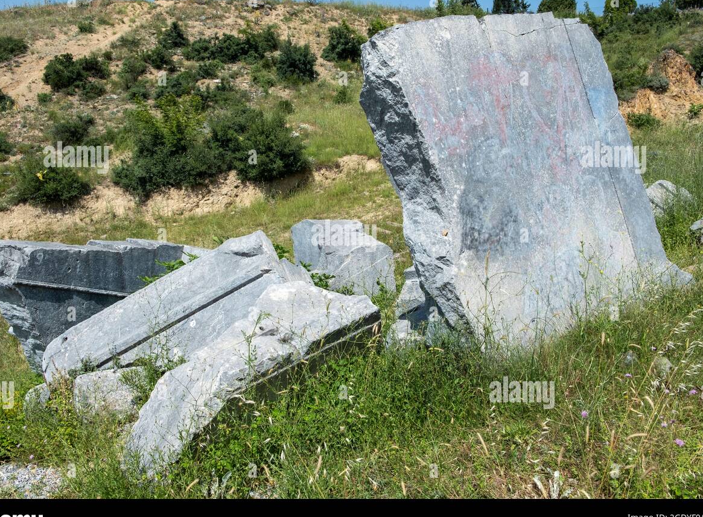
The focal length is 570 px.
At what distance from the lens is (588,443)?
9.22 ft

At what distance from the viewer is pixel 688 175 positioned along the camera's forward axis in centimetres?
774

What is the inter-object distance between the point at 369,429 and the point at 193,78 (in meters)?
20.2

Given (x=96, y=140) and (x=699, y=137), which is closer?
(x=699, y=137)

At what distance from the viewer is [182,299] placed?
5.02 metres

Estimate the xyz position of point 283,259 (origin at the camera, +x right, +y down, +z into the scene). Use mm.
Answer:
(-675, 6, 5589)

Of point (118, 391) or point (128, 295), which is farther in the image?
point (128, 295)

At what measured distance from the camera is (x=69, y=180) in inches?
565

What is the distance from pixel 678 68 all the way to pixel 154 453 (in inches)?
707

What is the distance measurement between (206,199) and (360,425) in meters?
12.5

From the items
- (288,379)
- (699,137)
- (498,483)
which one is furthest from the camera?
(699,137)

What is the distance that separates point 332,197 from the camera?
13143 millimetres

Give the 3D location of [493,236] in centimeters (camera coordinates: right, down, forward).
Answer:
(100, -15, 399)

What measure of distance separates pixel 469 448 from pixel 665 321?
69.1 inches

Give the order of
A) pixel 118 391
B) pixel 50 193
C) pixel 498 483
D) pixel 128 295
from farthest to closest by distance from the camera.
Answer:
pixel 50 193 → pixel 128 295 → pixel 118 391 → pixel 498 483

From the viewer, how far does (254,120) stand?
1512cm

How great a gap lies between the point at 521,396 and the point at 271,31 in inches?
947

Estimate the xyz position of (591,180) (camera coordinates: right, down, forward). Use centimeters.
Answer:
(196, -64, 466)

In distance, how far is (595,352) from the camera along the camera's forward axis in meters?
3.56

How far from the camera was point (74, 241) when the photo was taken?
43.2 feet

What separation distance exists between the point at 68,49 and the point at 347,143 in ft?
45.1

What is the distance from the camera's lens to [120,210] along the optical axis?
1455cm

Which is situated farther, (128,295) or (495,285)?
(128,295)
